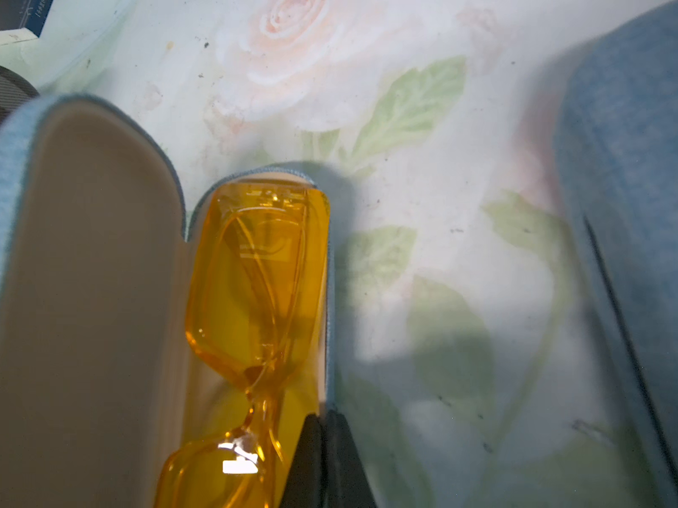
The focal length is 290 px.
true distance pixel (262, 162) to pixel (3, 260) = 11 centimeters
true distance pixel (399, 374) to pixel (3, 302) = 11 centimeters
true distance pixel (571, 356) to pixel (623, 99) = 7 centimeters
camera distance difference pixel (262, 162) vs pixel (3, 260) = 9 centimeters
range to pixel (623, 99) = 7 centimeters
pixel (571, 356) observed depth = 9 centimeters
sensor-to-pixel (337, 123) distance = 14 centimeters
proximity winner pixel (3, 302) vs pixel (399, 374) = pixel (3, 302)
